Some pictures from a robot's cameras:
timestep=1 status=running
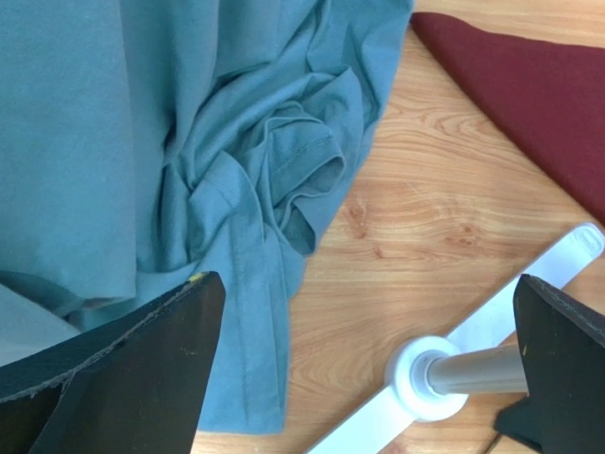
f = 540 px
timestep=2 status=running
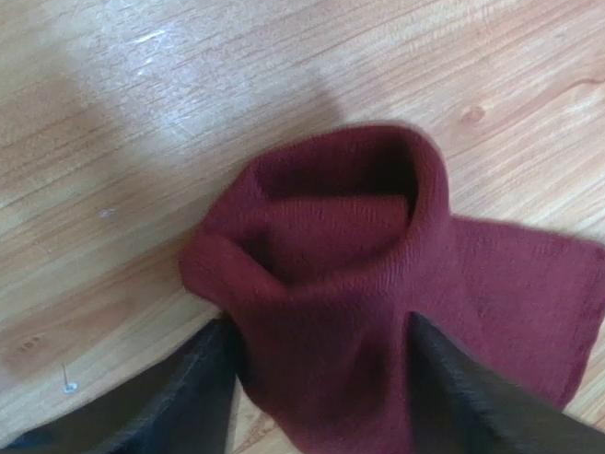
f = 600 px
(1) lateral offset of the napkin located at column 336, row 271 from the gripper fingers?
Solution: Right by 0.3 cm.
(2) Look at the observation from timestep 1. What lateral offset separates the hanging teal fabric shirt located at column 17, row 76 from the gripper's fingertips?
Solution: Left by 11.0 cm.
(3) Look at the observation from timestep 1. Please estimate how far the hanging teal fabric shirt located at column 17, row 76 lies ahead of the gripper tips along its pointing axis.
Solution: 5.9 cm.
